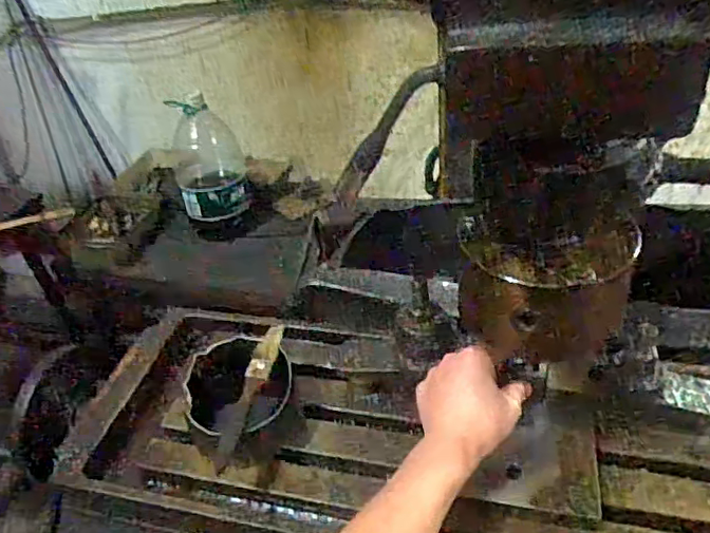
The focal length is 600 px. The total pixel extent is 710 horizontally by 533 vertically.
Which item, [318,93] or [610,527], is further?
[318,93]

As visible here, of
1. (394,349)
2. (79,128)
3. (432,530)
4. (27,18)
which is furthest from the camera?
(79,128)

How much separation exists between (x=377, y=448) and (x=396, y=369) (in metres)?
0.082

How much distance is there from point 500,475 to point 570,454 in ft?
0.197

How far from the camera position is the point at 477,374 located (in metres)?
0.473

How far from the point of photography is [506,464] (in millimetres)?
498

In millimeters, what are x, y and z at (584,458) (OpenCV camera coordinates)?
(186, 156, 493)

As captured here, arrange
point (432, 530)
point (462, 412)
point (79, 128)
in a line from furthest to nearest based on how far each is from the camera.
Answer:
point (79, 128) > point (462, 412) > point (432, 530)

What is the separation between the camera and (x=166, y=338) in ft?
2.216

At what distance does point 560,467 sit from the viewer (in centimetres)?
49.2

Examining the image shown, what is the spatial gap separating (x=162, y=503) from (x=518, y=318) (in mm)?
338

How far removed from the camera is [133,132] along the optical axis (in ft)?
6.528

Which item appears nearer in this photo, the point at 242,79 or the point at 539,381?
the point at 539,381

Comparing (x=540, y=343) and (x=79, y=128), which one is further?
(x=79, y=128)

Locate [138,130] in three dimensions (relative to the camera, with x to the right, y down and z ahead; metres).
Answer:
(-0.713, -0.449, 1.971)

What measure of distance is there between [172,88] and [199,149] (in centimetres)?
54.9

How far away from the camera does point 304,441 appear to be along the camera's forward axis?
1.809 ft

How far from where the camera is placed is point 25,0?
1.728 m

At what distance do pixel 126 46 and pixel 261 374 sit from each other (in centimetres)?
163.0

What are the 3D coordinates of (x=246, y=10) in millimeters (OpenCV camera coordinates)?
(-317, -750, 1756)

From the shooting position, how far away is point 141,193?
1600mm

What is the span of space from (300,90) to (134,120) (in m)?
0.554

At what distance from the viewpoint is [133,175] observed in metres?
1.601
